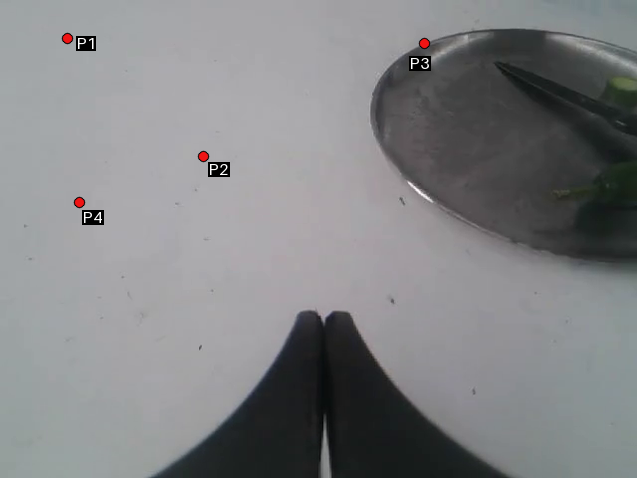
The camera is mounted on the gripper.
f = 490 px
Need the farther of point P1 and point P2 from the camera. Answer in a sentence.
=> Point P1 is further.
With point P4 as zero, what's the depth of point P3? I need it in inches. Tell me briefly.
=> Roughly 6.3 in farther from the camera.
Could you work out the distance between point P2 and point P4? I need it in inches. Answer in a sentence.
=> My estimate is 3.3 in.
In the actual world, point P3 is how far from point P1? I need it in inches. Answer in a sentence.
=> I get 13.2 in.
